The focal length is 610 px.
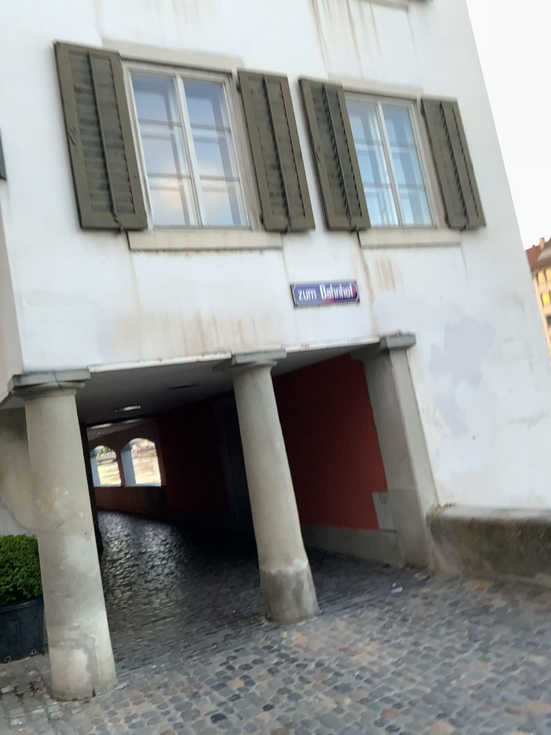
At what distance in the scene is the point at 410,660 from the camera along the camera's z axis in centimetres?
377

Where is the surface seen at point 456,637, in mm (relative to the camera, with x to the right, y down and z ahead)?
(1189, 1813, 4004)

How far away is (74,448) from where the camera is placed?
4.36 meters

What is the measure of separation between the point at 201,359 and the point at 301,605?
2.08 m

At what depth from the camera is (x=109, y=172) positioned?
4762 millimetres

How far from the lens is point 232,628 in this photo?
15.7 feet

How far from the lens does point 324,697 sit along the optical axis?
3500 mm

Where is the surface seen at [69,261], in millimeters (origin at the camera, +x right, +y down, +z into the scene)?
(-1539, -736, 4598)

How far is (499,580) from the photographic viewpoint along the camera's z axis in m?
4.97

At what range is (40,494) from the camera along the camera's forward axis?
168 inches

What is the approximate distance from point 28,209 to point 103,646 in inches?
123

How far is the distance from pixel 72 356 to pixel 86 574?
154 centimetres

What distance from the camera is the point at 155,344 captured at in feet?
15.7

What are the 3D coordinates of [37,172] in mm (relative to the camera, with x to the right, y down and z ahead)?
(-1749, -1382, 4531)

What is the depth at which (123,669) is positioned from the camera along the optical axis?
4.33m
